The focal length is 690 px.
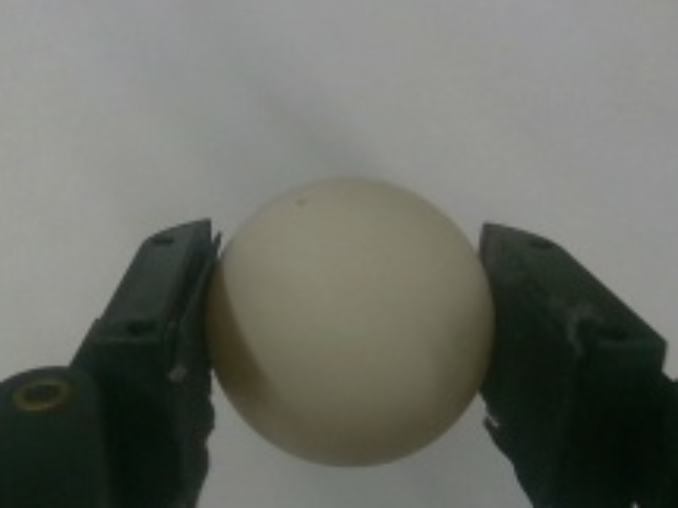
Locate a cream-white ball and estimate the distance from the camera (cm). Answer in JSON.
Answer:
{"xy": [348, 323], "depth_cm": 8.1}

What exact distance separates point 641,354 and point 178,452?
51 millimetres

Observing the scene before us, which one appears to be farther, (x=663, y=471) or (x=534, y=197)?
(x=534, y=197)

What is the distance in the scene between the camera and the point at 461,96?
0.29 m

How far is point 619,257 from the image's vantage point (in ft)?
0.92

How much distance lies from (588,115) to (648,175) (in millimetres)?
35

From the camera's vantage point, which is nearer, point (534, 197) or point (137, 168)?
point (137, 168)

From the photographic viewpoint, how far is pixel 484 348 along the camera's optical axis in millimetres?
92

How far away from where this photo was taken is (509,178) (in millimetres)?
280

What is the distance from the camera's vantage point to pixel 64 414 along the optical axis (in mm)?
66

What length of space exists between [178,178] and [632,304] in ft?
0.59

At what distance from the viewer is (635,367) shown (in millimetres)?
75

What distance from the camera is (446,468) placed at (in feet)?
0.79

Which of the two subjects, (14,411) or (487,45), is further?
(487,45)

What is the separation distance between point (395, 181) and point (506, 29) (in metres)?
0.09

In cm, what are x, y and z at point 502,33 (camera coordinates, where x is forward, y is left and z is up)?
(30.2, -7.0, 9.5)

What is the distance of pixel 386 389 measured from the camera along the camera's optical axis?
82 millimetres

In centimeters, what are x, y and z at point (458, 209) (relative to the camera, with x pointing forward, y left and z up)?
(27.1, -4.6, 1.7)
